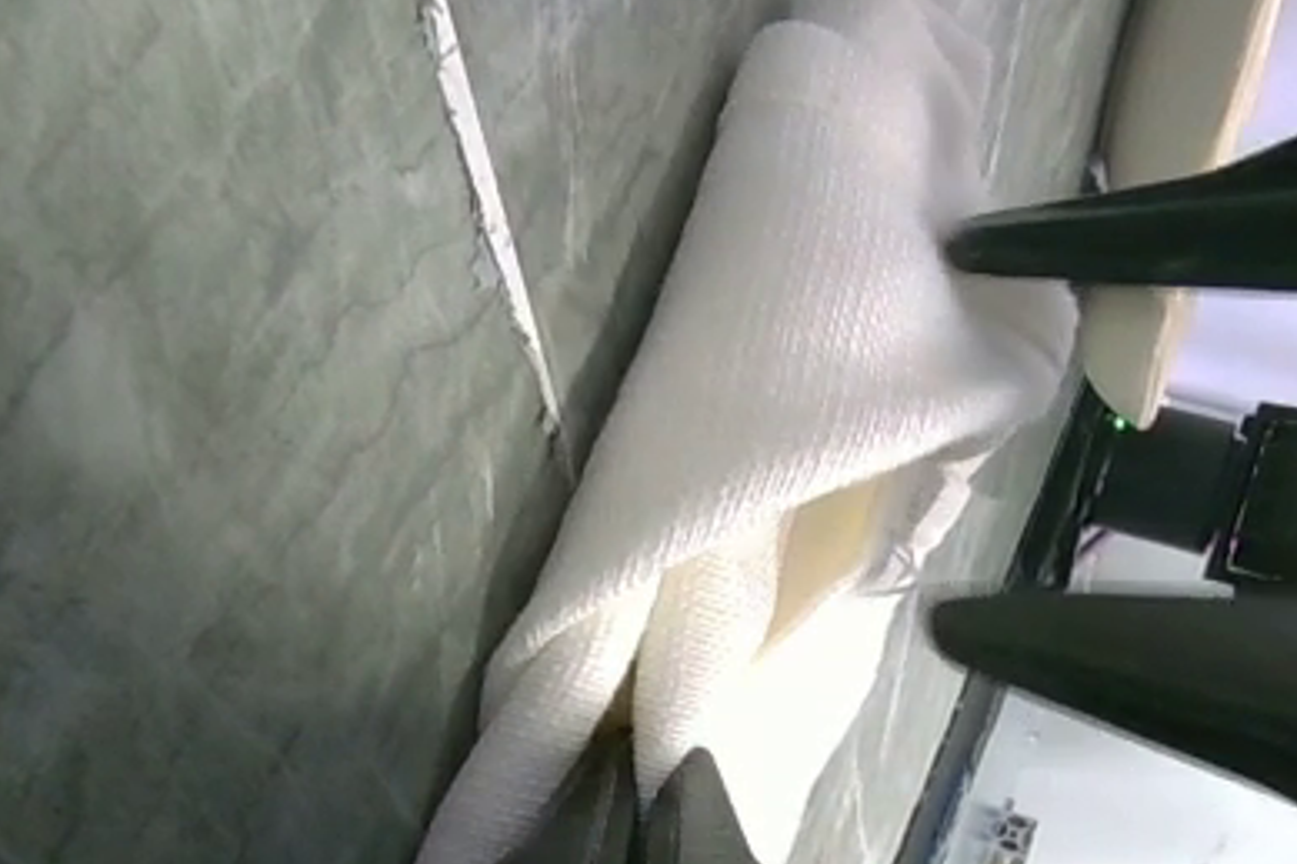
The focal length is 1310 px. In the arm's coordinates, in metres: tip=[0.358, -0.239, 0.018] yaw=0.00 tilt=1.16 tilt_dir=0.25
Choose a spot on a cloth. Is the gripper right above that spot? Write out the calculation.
Cloth: pixel (825, 375)
Where the gripper would land: (584, 747)
Offset right in the image ~ 0.011 m
Offset up in the image ~ 0.048 m
Image right, in the arm's axes = (cos(yaw), sin(yaw)) = (cos(0.00), sin(0.00)) = (1.000, 0.000)
Image up, in the arm's axes = (-sin(yaw), cos(yaw)) = (0.000, 1.000)
Move = offset right * image right + offset up * image up = 0.011 * (1.000, 0.000) + 0.048 * (0.000, 1.000) = (0.011, 0.048) m
New position = tip + move = (0.358, -0.239) + (0.011, 0.048) = (0.369, -0.191) m
Length of the move = sqrt(0.011**2 + 0.048**2) = 0.049 m
Lined up (within 0.02 m)? 0.049 >= 0.02, so no
